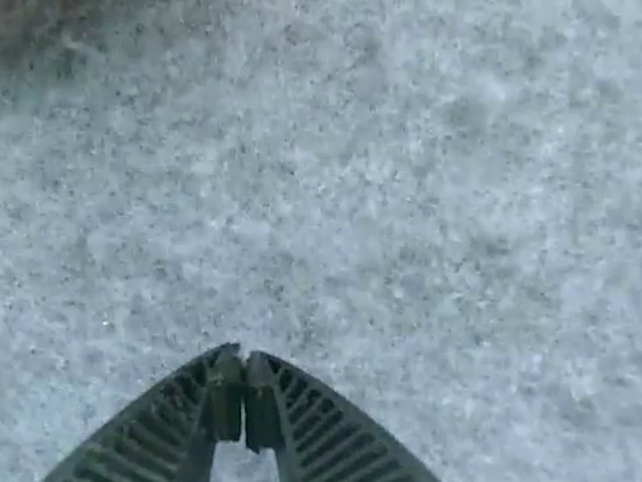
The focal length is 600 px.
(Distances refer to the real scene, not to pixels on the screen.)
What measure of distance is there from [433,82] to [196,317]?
7.7 cm

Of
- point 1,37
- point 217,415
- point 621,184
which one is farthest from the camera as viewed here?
point 1,37

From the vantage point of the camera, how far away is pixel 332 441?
0.097m

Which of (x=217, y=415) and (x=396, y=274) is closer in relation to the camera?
(x=217, y=415)

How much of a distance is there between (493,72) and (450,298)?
5.2 cm

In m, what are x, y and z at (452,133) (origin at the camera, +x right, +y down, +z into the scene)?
(0.030, -0.024, 0.137)

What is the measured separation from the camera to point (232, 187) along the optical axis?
0.474 feet

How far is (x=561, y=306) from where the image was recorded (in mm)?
130

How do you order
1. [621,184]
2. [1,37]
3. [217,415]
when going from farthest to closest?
[1,37] > [621,184] > [217,415]

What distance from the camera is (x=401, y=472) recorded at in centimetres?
9.0

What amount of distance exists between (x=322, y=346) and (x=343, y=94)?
59 millimetres

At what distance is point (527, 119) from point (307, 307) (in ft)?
0.211

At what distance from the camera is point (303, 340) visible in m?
0.137

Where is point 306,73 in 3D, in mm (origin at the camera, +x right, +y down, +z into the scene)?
(-4, -40, 145)

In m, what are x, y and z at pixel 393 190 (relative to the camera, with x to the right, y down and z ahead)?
(0.017, -0.012, 0.138)

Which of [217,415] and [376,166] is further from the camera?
[376,166]

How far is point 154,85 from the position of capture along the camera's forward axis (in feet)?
0.497

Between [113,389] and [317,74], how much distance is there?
3.53 inches

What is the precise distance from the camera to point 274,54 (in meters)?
0.147

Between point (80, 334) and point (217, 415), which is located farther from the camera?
point (80, 334)

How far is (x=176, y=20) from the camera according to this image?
0.153 metres

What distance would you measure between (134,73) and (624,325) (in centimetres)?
12.8

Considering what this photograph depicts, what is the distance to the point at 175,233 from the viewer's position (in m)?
0.146
